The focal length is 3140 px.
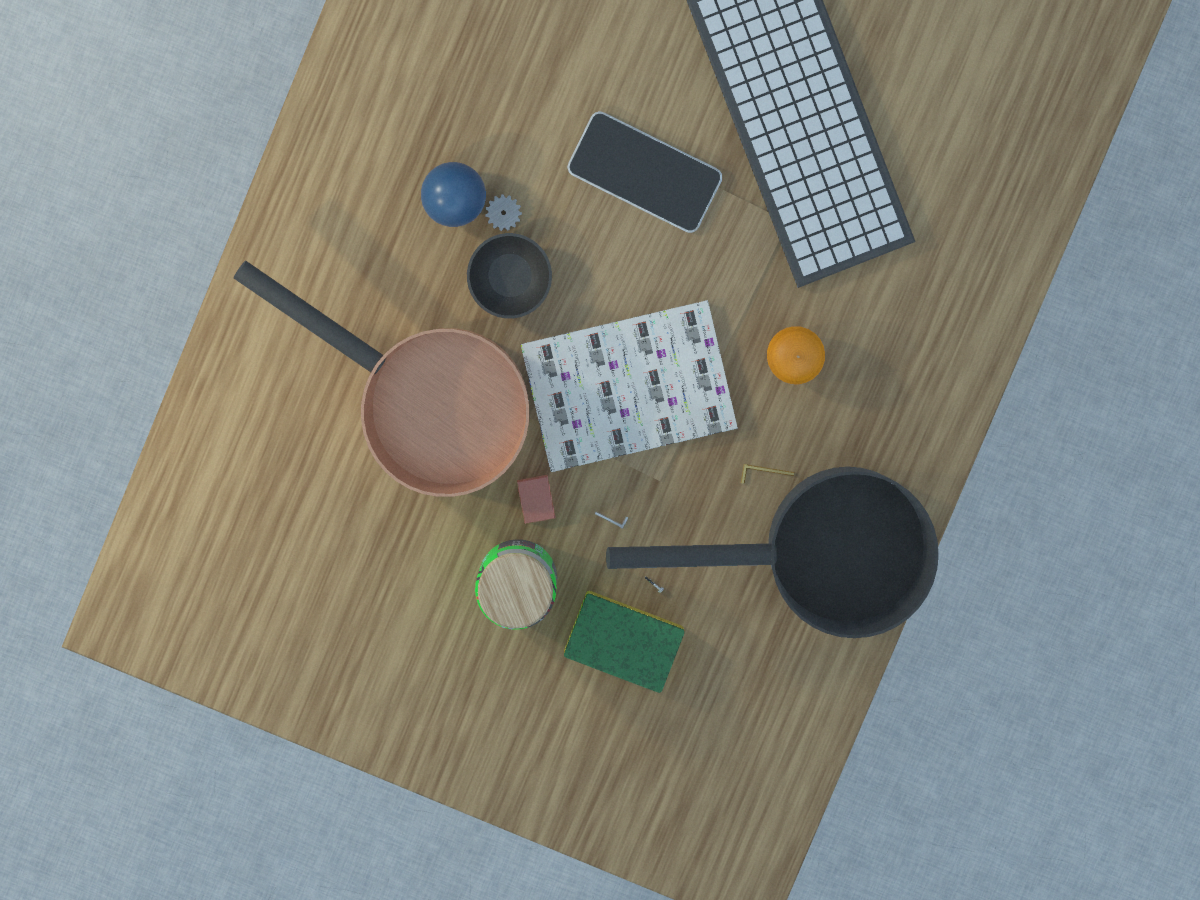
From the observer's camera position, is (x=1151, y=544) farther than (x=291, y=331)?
Yes

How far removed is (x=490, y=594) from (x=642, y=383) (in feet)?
0.917

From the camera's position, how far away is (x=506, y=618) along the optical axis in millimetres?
3156

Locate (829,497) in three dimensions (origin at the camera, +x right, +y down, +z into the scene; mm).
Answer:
(239, 49, 3265)

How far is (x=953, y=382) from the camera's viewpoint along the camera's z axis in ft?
10.699

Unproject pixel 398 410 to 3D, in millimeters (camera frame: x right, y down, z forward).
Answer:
(-209, -41, 3255)

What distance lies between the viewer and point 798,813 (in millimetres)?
3294

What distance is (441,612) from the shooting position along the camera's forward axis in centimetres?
327.7

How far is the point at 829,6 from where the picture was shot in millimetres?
3233

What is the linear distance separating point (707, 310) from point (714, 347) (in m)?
0.039

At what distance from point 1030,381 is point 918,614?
33.3 cm

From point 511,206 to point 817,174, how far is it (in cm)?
31.7

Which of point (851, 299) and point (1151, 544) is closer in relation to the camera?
point (851, 299)

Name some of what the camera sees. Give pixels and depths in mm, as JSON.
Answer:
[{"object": "block", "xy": [536, 499], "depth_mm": 3247}, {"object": "ball", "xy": [453, 194], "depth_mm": 3179}]

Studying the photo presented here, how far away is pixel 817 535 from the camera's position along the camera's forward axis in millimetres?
3268

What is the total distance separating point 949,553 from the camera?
4048mm

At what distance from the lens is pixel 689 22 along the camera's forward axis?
3.233m
